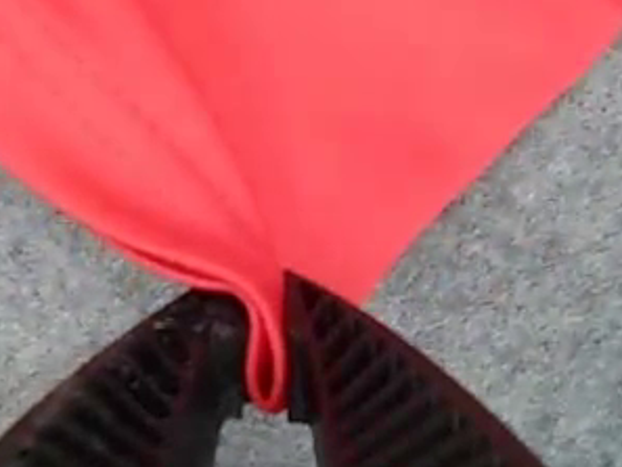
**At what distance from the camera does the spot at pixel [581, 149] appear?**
19.8 cm from the camera.

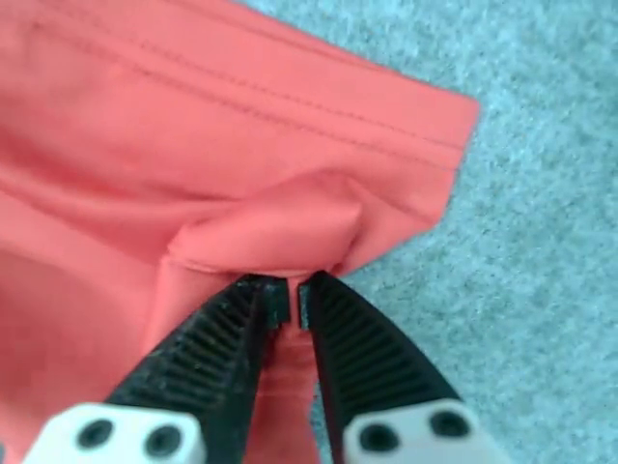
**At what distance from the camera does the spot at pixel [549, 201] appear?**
12.3 cm from the camera.

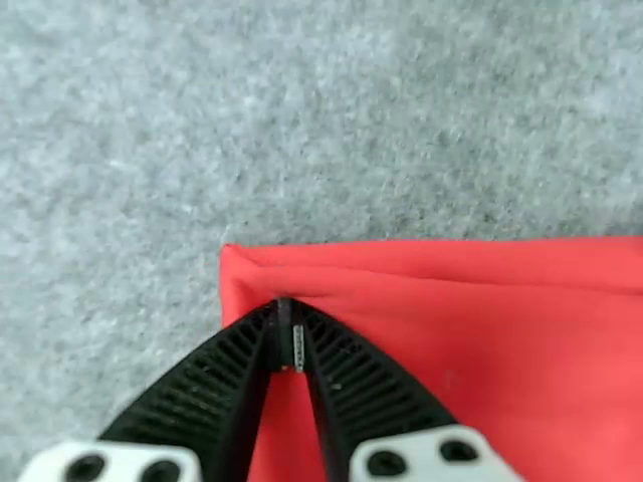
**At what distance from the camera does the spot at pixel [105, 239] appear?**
11.4 cm from the camera.

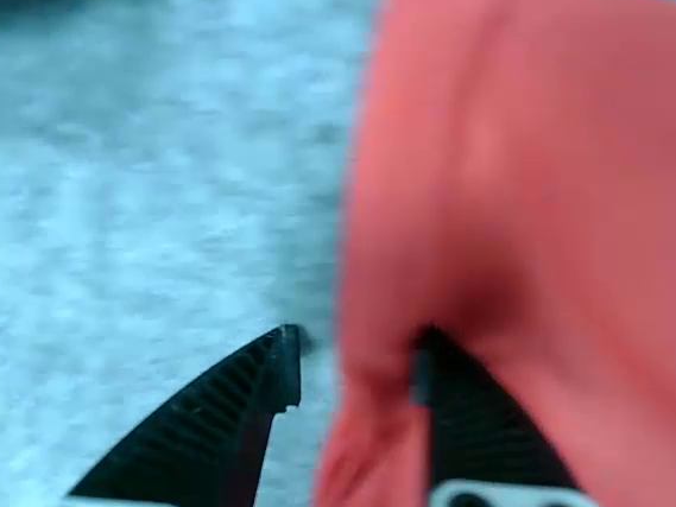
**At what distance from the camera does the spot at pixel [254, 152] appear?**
10.3 cm from the camera.

